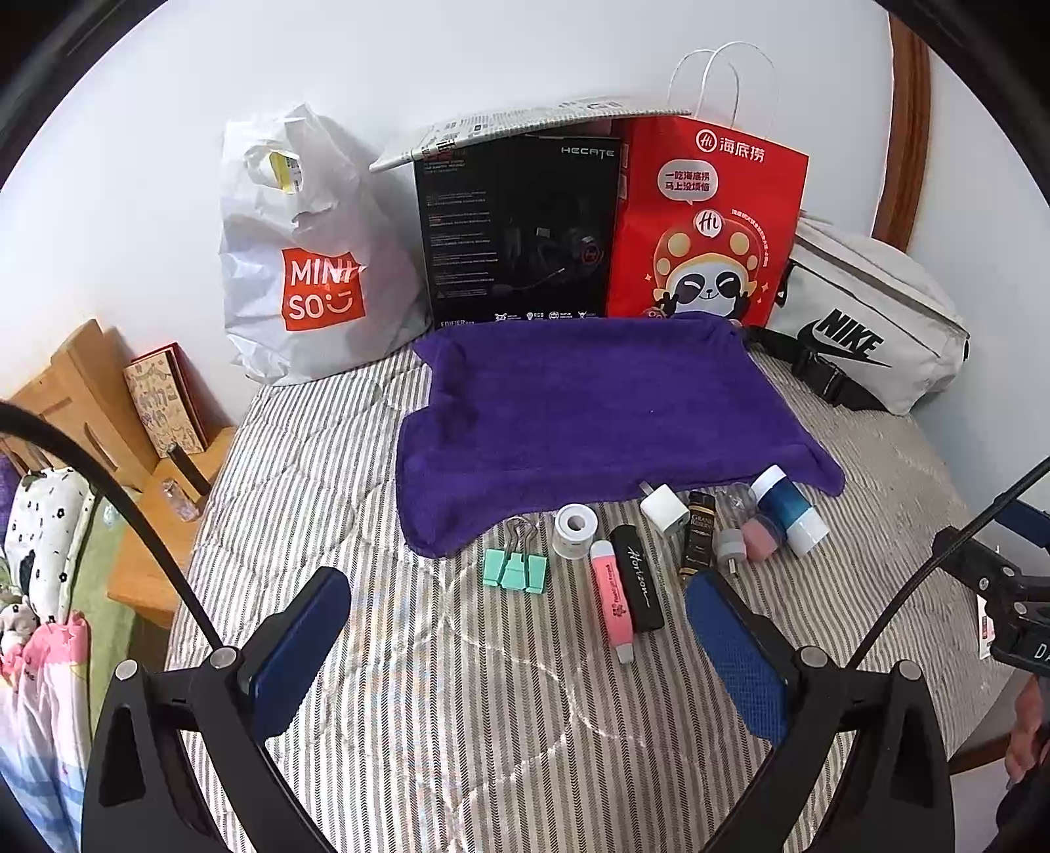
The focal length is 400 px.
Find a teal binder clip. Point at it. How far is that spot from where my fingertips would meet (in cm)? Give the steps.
Where the fingertips would meet: pixel (517, 559), depth ~ 13.1 cm
Teal binder clip: pixel (512, 567), depth ~ 26.5 cm
Ahead = object depth - fingertip depth = 26.5 - 13.1 = 13.4 cm
Right of the fingertips ~ -0.4 cm
Down from the fingertips ~ 4.1 cm
Straight-line distance = sqrt(ahead**2 + right**2 + down**2) = sqrt(13.4**2 + (-0.4)**2 + 4.1**2) = 14.0 cm
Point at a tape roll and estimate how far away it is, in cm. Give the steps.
Location: (574, 522)
Opposite edges: (572, 559), (577, 503)
Apparent size = sqrt((577 - 572)**2 + (559 - 503)**2) = 56 px
True size ~ 3.9 cm
Distance = focal length * true size / apparent size = 400 * 3.9 / 56 = 27.9 cm
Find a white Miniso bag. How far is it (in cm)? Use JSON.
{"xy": [322, 285], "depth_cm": 32.0}
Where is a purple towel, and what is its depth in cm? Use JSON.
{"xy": [537, 416], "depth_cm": 36.5}
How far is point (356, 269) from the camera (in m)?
0.315
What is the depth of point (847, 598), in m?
0.231
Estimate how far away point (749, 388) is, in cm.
37.5
